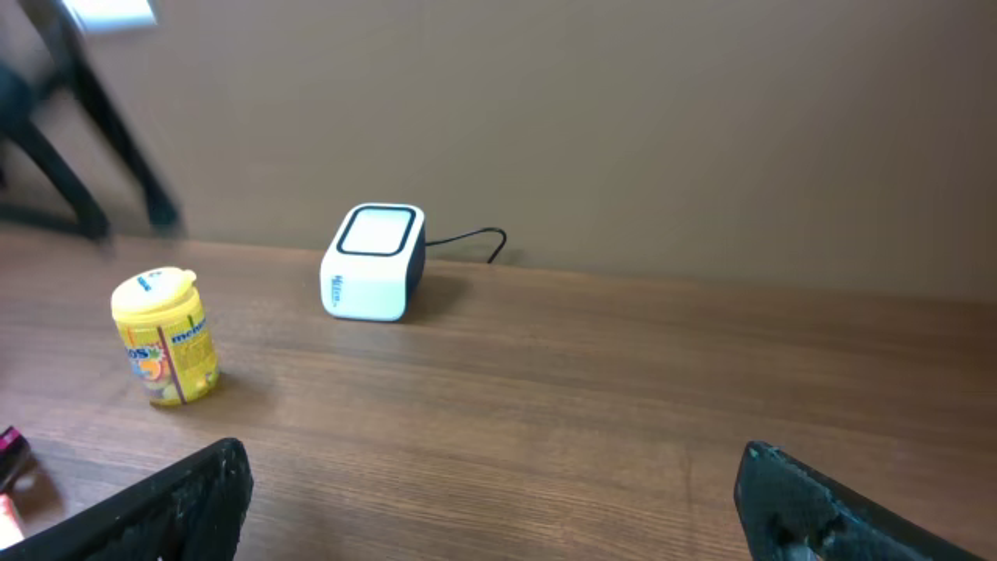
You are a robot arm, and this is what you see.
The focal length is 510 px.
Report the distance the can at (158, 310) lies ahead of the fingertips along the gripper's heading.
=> 0.247 meters
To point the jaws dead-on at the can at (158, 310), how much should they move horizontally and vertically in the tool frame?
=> left by 0.245 meters, down by 0.101 meters
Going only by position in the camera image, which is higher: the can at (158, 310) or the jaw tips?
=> the can at (158, 310)
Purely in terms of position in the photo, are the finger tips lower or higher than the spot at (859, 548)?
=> higher
